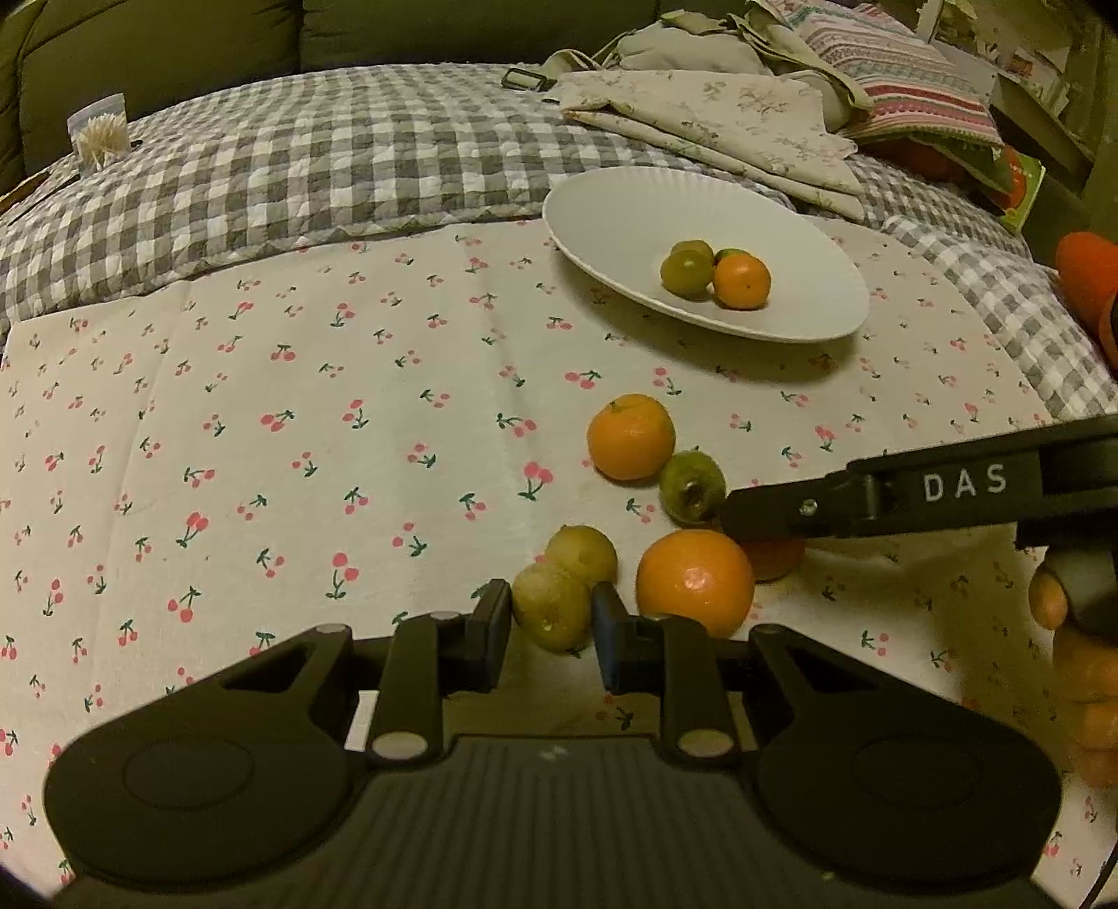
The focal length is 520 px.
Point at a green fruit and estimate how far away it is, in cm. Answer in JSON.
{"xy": [692, 487], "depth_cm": 19.2}
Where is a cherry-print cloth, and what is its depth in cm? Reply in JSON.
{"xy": [294, 448], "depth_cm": 21.3}
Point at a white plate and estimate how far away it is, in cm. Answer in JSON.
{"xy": [608, 224], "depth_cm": 31.5}
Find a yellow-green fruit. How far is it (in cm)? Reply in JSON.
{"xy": [553, 610], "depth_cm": 14.8}
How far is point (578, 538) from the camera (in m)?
0.17
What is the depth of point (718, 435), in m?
0.24
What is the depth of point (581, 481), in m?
0.21
